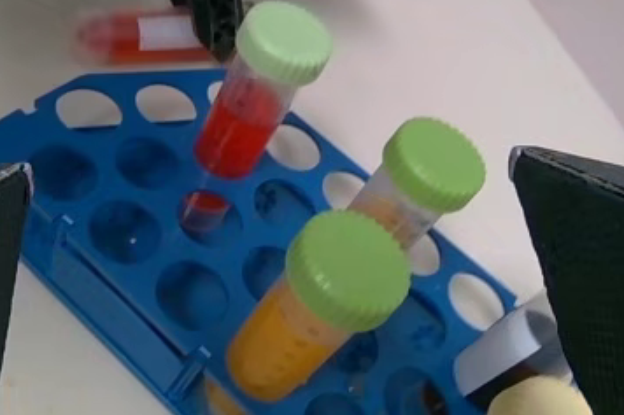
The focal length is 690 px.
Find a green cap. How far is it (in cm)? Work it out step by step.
Position in the image: (347, 267)
Endpoints: (305, 227), (390, 313)
Size in pixels = sqrt((390 - 305)^2 + (313 - 227)^2) = 121 px
Actual size: about 3.3 cm
Distance = focal length * actual size / size in pixels = 690 * 3.3 / 121 = 18.8 cm
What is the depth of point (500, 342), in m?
0.258
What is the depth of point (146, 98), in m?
0.328
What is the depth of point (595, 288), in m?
0.080
